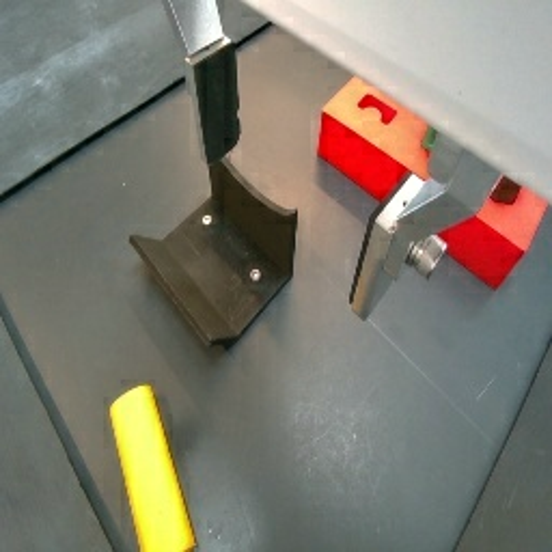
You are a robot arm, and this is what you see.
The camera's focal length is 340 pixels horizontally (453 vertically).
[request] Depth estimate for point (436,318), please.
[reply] 325 mm
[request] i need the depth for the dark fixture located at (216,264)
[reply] 343 mm
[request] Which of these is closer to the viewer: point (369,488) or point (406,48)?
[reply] point (406,48)
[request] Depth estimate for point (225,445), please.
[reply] 275 mm
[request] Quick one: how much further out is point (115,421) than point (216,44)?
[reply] 117 mm
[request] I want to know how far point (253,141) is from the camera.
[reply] 434 mm
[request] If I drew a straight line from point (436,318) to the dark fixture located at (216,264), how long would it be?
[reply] 220 mm
